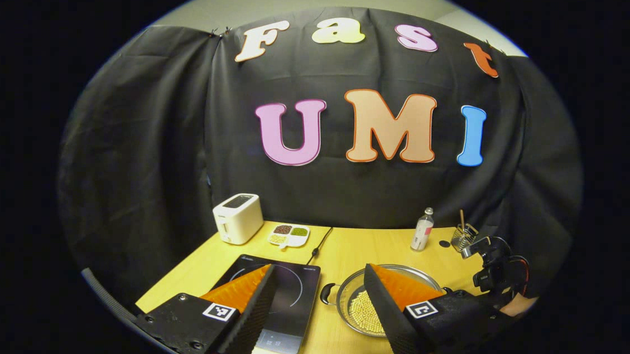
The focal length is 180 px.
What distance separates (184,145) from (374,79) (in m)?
0.888

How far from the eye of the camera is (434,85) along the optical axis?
0.477m

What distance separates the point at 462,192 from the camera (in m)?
0.565

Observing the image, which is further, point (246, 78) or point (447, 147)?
point (246, 78)

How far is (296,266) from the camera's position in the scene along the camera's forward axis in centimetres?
42.2

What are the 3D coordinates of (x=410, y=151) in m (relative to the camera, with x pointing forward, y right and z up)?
(0.576, 0.346, 0.112)

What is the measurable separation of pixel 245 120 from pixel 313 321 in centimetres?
83.4

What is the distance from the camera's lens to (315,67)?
0.577 meters

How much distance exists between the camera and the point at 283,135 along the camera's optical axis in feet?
2.237

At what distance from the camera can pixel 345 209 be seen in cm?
70.1

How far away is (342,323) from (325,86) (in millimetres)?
819

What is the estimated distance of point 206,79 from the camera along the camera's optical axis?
70.6 cm

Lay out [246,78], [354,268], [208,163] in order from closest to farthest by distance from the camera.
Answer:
[354,268], [246,78], [208,163]

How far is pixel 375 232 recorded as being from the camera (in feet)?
2.209

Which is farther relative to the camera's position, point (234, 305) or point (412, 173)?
point (412, 173)

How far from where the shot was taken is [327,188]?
2.279 feet

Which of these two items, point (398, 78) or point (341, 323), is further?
point (398, 78)

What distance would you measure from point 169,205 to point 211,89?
2.253 feet

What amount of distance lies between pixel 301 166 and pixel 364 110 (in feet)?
1.119

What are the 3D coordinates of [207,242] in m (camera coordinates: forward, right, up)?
(0.587, -0.444, -0.295)

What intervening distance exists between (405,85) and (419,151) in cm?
29.2

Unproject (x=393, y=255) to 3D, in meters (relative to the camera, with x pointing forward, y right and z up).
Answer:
(0.516, 0.269, -0.300)

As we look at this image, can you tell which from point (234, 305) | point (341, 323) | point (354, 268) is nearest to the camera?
point (234, 305)
